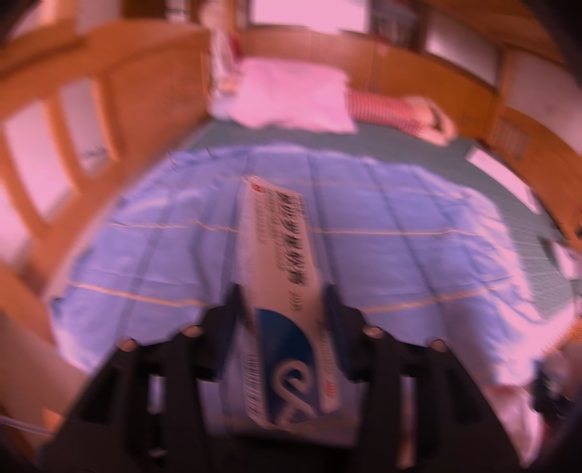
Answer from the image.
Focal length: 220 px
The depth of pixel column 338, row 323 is 0.087 metres.
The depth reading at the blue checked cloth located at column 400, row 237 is 0.394 metres.
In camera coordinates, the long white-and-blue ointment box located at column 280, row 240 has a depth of 0.125 metres.
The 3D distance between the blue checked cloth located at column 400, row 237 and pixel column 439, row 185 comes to 0.327 metres.
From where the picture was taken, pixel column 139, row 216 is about 0.412 metres away.
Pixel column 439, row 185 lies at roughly 0.542 metres from the camera.
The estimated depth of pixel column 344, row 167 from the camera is 0.569 metres.
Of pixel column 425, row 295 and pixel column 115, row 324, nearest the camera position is pixel column 115, row 324.
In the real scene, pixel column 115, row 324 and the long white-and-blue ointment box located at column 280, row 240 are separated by 0.304 metres, point to point.
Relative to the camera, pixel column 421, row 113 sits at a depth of 0.856 metres.
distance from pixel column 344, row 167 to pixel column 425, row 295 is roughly 0.393 metres
